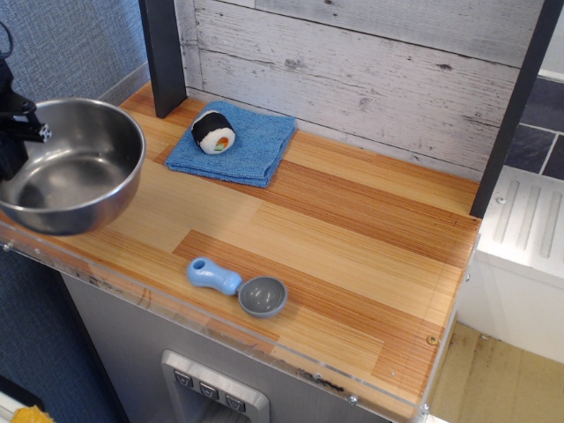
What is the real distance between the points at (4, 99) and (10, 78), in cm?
2.6
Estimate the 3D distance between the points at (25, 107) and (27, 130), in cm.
1.9
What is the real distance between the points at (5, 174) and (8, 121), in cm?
4.4
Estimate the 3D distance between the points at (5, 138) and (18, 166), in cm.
3.5
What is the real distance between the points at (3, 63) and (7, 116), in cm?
3.8
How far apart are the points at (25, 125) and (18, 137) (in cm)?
1.2
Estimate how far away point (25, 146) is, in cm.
41.4
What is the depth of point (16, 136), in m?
0.38
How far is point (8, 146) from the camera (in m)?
0.39
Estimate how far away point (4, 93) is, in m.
0.38
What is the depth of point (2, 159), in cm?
39.4
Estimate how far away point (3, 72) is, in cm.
38.6
